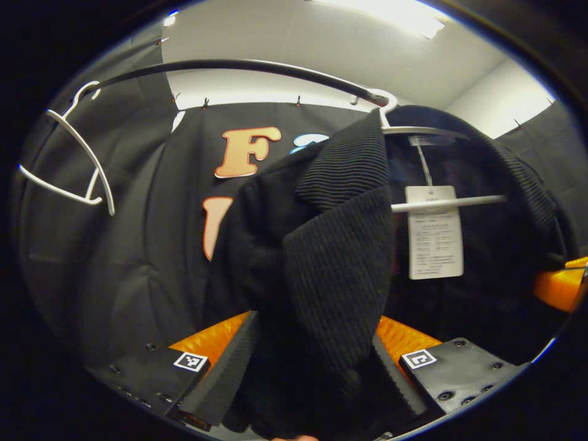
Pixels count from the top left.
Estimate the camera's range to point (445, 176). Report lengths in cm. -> 14.7 cm
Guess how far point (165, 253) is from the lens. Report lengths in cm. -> 71.1 cm
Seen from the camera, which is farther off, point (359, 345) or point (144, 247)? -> point (144, 247)
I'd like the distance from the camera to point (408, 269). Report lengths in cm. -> 15.2 cm
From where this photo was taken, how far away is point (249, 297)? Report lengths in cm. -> 16.7 cm
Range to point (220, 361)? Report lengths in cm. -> 6.8 cm
